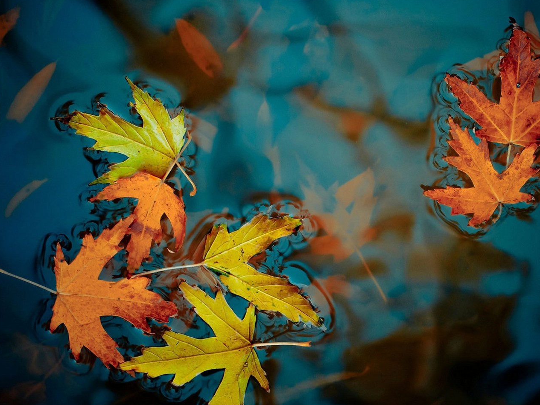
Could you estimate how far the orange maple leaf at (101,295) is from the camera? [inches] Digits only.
10.2
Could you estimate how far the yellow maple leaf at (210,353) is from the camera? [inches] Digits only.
10.3
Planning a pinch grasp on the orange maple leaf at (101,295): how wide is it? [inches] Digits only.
3.1
